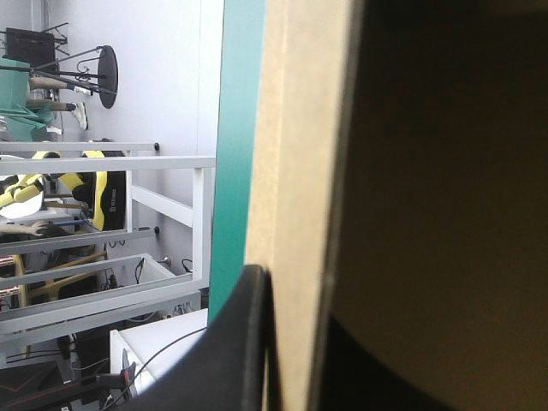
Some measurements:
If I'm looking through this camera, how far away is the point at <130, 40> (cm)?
333.1
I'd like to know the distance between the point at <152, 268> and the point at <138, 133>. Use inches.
42.2
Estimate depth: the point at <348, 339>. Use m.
0.079
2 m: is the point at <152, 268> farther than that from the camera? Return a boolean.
true
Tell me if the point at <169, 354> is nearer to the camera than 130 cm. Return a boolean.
false
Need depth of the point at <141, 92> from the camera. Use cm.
325.1
